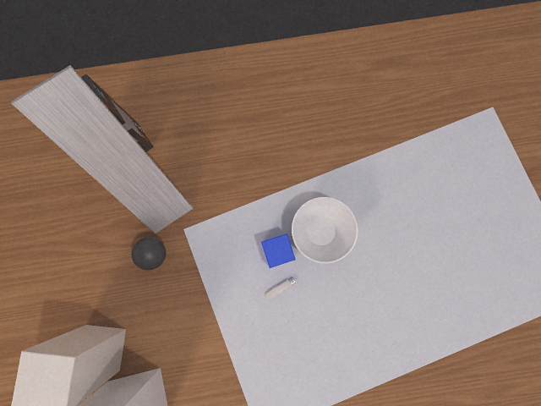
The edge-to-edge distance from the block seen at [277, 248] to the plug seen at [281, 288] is 22 mm.
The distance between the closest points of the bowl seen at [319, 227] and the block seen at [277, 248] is 6 mm.
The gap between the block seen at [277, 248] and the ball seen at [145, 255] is 125 mm.
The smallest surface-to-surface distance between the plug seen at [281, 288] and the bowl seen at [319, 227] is 43 mm.
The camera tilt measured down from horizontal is 83 deg.
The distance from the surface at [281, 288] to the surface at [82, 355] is 235 mm.
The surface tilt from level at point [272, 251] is 0 deg.
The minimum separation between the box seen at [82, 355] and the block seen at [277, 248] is 206 mm.
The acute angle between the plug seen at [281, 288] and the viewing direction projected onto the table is 61 deg.
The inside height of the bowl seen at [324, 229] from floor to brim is 32 mm.
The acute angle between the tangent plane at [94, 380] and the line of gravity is 0 deg.
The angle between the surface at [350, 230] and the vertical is 31 deg.
